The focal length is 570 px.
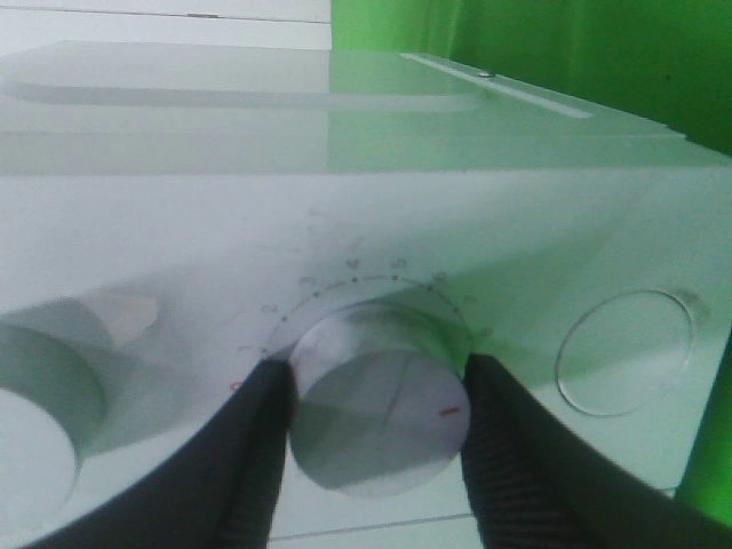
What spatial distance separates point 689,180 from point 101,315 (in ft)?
0.410

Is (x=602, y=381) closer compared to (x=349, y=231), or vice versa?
(x=349, y=231)

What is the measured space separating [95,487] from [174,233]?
62mm

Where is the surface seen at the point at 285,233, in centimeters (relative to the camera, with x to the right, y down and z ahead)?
(-1.6, -0.4, 11.1)

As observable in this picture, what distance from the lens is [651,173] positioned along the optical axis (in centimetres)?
12.3

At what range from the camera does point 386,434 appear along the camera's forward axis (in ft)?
0.368

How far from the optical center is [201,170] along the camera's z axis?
0.106 meters

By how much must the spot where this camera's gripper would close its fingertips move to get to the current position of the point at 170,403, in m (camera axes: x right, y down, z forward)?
(-0.041, 0.000, 0.000)

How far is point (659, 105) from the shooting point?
184mm

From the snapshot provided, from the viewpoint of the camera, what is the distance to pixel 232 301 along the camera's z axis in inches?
4.50

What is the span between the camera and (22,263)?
0.104m

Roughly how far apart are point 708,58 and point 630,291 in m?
0.082

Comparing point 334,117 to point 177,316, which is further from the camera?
point 334,117

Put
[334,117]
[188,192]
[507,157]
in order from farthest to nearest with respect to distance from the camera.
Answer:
[334,117] > [507,157] > [188,192]

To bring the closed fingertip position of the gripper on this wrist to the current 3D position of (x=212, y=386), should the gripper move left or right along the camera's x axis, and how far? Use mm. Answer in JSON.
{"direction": "left", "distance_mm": 33}

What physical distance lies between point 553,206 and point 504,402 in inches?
1.72

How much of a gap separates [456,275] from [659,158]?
5.6cm

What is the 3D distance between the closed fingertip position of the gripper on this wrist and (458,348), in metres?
0.024

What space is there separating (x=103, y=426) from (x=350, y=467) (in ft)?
0.170

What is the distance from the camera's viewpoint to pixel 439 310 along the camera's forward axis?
0.124m

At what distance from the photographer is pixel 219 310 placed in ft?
0.375

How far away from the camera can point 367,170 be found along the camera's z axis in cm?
11.2

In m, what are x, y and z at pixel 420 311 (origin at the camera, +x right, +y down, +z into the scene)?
(0.012, 0.012, 0.123)

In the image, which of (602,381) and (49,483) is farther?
(602,381)

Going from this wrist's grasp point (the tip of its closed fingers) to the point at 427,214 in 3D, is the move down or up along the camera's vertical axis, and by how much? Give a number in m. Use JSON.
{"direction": "up", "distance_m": 0.039}

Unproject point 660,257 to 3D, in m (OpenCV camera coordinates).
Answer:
(0.066, 0.001, 0.130)

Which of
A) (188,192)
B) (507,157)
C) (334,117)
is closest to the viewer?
(188,192)
